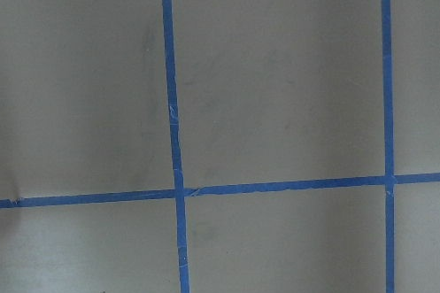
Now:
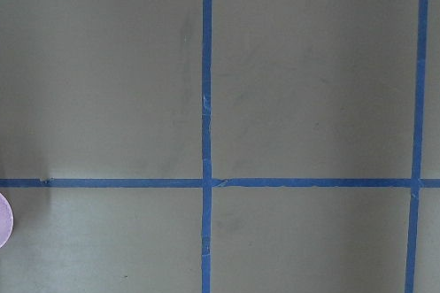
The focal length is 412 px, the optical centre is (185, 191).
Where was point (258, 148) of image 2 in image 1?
[229, 154]
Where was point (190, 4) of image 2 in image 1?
[150, 14]
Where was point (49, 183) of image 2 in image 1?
[19, 203]
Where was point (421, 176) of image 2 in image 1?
[395, 173]
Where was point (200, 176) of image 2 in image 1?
[172, 187]
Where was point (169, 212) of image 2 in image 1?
[143, 225]
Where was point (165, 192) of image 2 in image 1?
[137, 205]
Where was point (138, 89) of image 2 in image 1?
[103, 103]
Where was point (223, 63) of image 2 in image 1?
[188, 71]
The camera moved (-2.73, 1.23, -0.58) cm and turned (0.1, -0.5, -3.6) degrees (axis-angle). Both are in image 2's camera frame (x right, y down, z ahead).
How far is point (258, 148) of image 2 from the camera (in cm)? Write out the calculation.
In image 1: (229, 154)
Lens distortion: small
With the camera's turn undone = (229, 154) rotated by (-0.1, 0.5, 3.6) degrees = (235, 158)
Shift in x = 235 - 258 = -23 px
Pixels from centre = 235 - 185 = 50 px
Depth = (focal length · move right - pixels from centre · move ahead) / shift = (412 · (-2.73) - 50 · (-0.58)) / (-23) = (-1124.76 - (-29)) / (-23) = -1095.76 / (-23) = 47.6 cm
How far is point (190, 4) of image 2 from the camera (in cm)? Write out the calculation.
In image 1: (150, 14)
Lens distortion: small
With the camera's turn undone = (150, 14) rotated by (-0.1, 0.5, 3.6) degrees = (165, 13)
Shift in x = 165 - 190 = -25 px
Pixels from centre = 165 - 185 = -20 px
Depth = (focal length · move right - pixels from centre · move ahead) / shift = (412 · (-2.73) - (-20) · (-0.58)) / (-25) = (-1124.76 - 11.6) / (-25) = -1136.36 / (-25) = 45.5 cm
